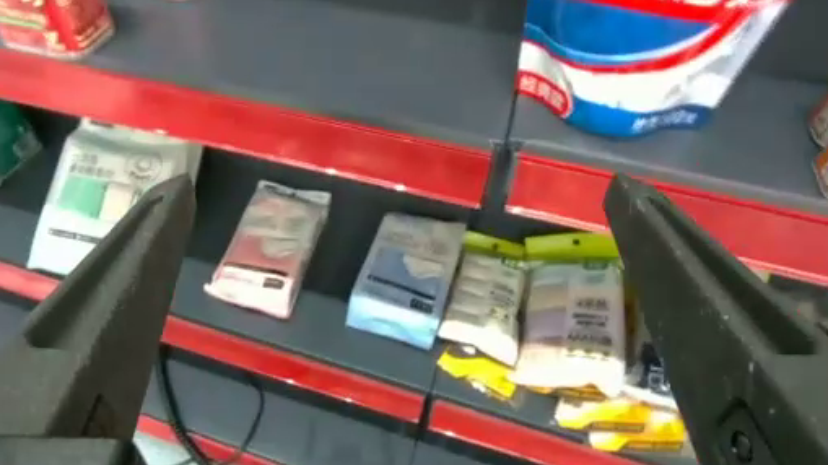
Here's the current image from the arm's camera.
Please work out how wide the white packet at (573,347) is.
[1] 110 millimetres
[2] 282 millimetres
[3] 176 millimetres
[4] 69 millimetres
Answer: 1
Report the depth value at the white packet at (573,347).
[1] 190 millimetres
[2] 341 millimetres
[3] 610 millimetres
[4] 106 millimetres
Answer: 3
